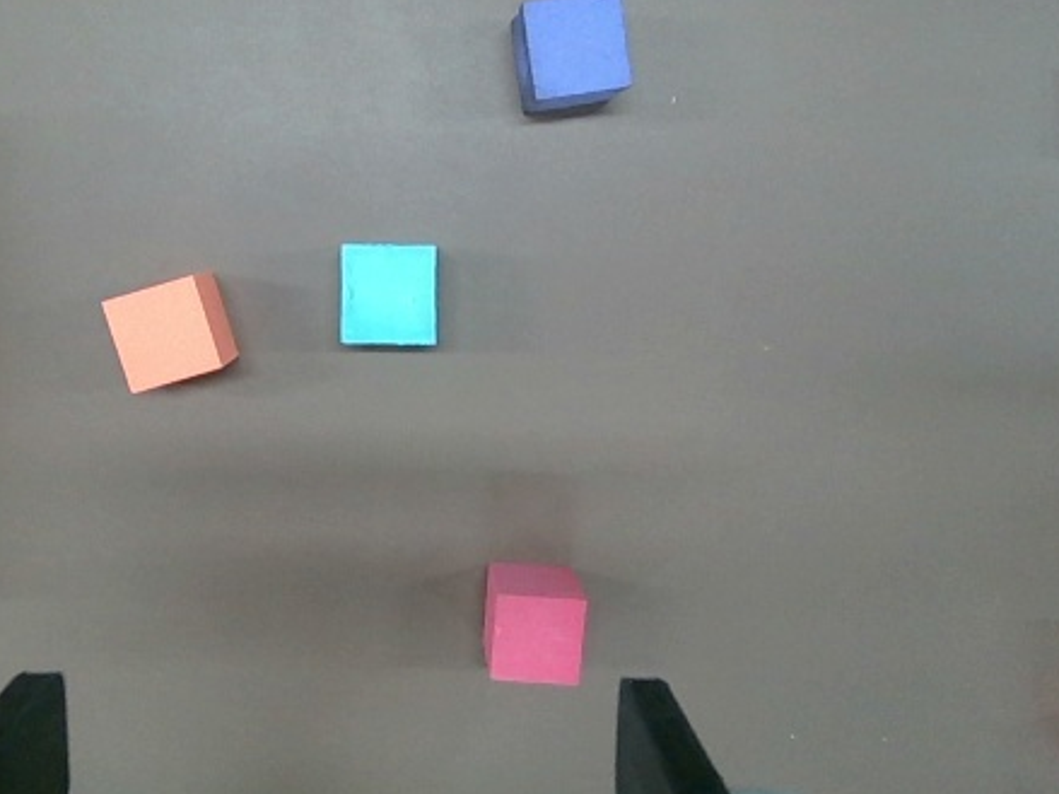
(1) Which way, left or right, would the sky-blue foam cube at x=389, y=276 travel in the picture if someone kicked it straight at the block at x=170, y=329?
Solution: Left
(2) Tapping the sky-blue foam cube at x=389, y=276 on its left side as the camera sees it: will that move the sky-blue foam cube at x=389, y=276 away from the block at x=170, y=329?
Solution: Yes
